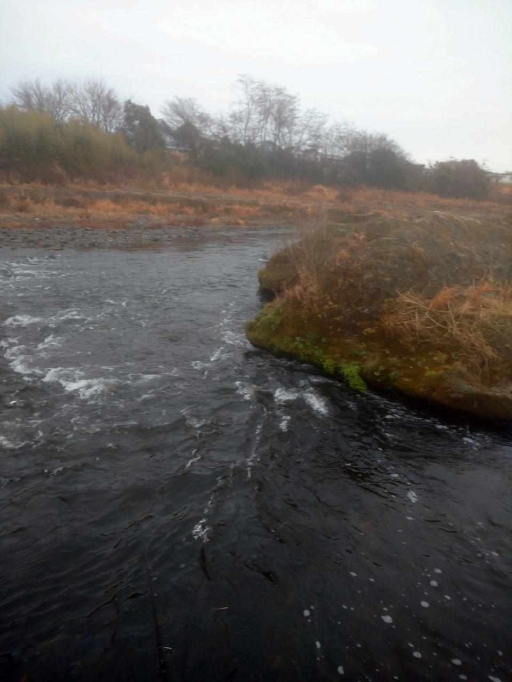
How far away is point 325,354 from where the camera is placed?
24.2 ft

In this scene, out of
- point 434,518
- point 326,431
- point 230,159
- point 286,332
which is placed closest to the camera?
point 434,518

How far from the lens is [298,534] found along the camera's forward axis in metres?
4.04

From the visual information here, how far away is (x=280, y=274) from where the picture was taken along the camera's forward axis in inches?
447

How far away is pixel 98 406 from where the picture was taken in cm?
605

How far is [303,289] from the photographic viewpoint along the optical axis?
846cm

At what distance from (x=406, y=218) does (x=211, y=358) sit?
271 inches

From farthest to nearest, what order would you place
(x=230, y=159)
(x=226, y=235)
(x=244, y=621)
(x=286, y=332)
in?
1. (x=230, y=159)
2. (x=226, y=235)
3. (x=286, y=332)
4. (x=244, y=621)

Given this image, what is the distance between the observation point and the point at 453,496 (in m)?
4.56

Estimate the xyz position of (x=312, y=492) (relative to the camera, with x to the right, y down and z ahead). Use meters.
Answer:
(0.64, 1.73, 4.57)

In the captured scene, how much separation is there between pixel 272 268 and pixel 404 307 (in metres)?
5.29

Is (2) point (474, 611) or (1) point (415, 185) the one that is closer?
(2) point (474, 611)

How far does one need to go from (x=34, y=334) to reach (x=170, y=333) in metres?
2.87

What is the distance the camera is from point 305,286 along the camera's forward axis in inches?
336

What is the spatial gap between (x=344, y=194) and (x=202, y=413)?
41.4 m

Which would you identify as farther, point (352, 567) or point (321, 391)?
point (321, 391)

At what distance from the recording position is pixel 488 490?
4684 millimetres

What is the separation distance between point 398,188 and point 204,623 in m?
51.4

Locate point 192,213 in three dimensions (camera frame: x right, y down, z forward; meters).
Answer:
(-4.63, -9.32, 29.39)

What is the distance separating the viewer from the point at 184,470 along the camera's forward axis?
481 centimetres

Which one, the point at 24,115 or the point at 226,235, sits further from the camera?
the point at 24,115

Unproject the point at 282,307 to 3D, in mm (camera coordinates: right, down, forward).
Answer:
(568, -703, 8469)

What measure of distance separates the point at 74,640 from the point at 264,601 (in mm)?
1520
